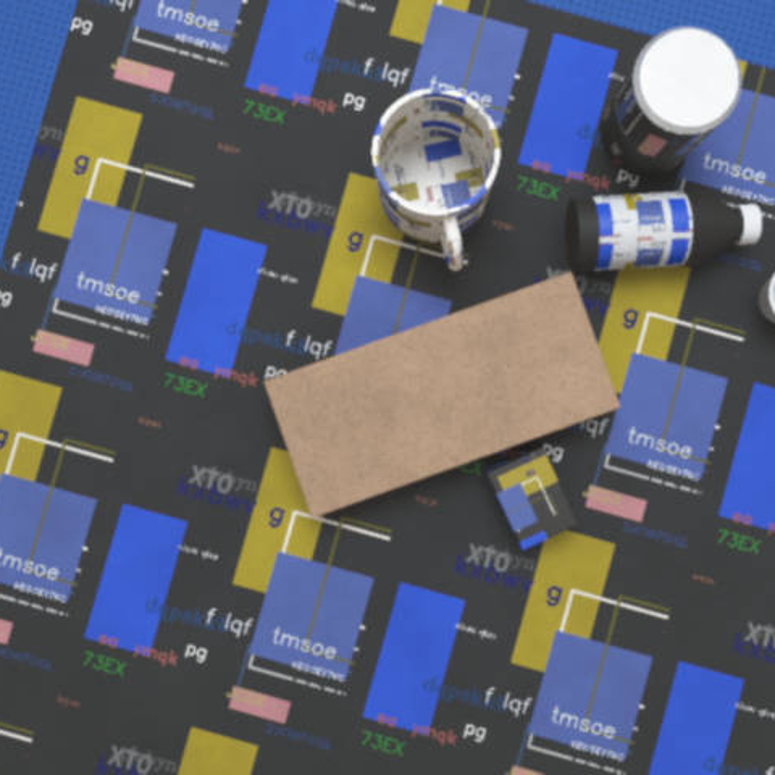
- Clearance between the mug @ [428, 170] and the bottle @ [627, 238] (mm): 62
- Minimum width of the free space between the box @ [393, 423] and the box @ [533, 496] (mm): 9
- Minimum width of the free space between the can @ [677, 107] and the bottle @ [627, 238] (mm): 20
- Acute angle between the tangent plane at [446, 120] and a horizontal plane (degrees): 90
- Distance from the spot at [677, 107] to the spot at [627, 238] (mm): 97
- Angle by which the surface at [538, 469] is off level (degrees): 0
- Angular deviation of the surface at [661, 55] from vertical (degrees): 90
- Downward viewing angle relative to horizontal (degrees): 87
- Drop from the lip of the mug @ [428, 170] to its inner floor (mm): 89
